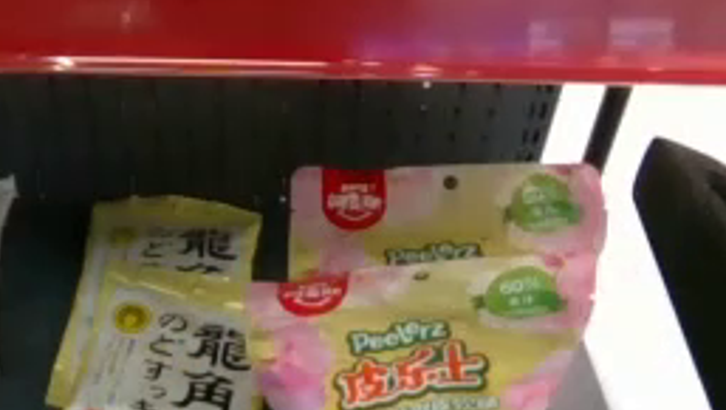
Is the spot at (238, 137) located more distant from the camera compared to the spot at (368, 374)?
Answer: Yes.
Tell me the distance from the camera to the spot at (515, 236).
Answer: 20.6 inches.
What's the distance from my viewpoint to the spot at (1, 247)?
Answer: 28.0 inches.
